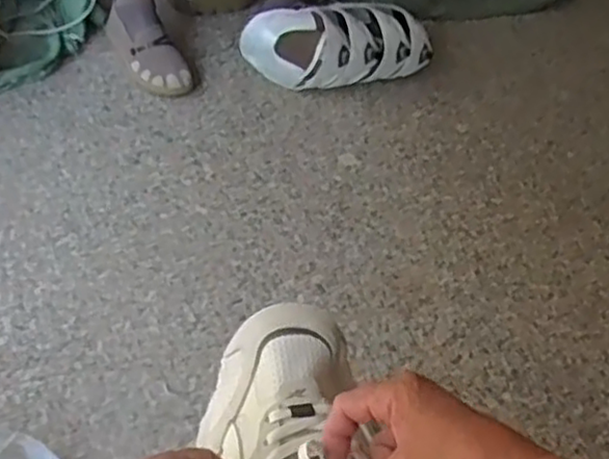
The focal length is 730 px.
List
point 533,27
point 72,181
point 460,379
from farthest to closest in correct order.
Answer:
point 533,27
point 72,181
point 460,379

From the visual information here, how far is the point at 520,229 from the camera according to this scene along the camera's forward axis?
1.25 meters

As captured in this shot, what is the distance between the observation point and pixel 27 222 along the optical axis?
112.2 cm

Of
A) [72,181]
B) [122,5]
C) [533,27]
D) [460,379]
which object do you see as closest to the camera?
[460,379]

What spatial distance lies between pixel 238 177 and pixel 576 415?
0.65 m

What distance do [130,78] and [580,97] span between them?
92.3 cm

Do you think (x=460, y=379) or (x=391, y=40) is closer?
(x=460, y=379)

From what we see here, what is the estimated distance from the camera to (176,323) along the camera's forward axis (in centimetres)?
103.0

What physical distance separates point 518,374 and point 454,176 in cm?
41.6

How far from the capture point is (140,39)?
1375 mm

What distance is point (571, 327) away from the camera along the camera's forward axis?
3.595 ft

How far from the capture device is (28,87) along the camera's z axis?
4.355 ft

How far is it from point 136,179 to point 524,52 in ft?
3.08

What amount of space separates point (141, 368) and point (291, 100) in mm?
637

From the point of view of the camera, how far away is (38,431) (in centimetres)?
90.2

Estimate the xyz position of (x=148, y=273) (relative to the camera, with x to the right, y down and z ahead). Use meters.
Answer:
(-0.232, 0.065, 1.085)

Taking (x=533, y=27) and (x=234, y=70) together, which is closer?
(x=234, y=70)

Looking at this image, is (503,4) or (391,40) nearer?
(391,40)

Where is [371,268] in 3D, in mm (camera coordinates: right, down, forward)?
(105, 60, 1141)

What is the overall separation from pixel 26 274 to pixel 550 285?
80.1cm

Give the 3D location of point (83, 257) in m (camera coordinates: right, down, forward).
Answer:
(-0.330, 0.042, 1.093)

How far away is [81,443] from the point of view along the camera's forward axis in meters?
0.90

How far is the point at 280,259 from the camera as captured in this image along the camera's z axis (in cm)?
112.7
